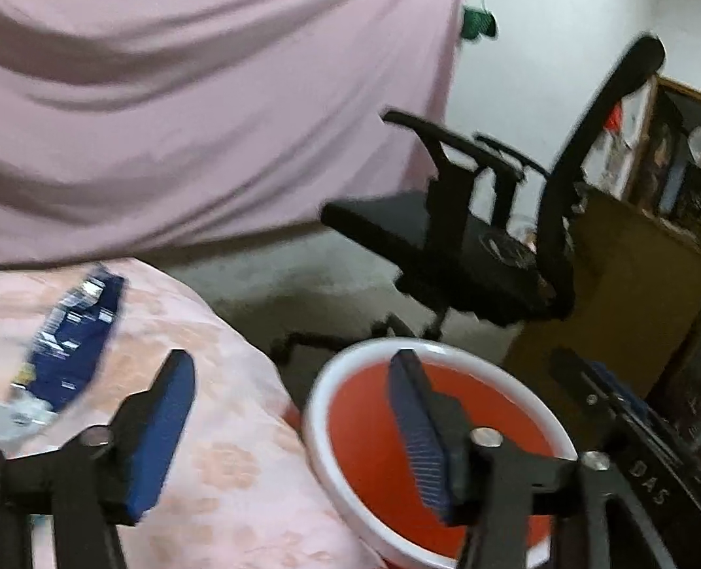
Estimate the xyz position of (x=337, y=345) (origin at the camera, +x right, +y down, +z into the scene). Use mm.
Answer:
(-32, 162, 1063)

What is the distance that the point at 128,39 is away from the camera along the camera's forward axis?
0.609m

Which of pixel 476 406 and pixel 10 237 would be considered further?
pixel 10 237

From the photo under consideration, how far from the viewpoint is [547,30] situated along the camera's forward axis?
1.476m

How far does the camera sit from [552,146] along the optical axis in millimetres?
1924

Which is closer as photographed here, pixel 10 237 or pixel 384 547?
pixel 384 547

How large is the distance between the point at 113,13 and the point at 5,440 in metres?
0.820

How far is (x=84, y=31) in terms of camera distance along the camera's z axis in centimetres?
53.8

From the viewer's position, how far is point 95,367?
0.652 ft

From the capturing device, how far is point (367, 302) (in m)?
1.489

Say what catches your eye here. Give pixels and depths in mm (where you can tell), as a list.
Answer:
- crumpled silver wrapper (18, 413): 135 mm
- long blue wrapper (76, 344): 201 mm
- pink flowered cloth (220, 473): 191 mm
- pink sheet (89, 42): 558 mm
- black office chair (482, 218)

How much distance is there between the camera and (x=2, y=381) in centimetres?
16.7

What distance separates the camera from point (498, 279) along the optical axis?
672mm

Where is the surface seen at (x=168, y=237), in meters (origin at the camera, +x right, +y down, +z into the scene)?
(-0.442, -0.112, 0.903)

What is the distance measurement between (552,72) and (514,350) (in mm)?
1510

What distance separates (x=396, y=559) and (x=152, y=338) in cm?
22.5

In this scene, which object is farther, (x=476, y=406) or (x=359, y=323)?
(x=359, y=323)

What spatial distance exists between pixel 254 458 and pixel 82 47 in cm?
81.2
